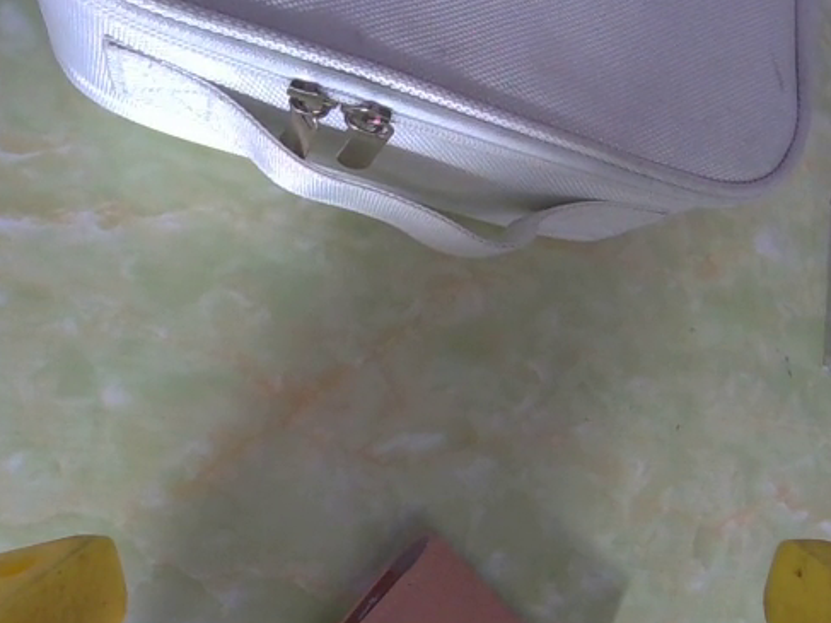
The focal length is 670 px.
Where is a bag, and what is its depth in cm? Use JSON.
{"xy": [581, 77], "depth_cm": 20.2}
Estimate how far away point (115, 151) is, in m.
0.23
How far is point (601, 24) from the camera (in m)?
0.21
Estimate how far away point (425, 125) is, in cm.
18.8
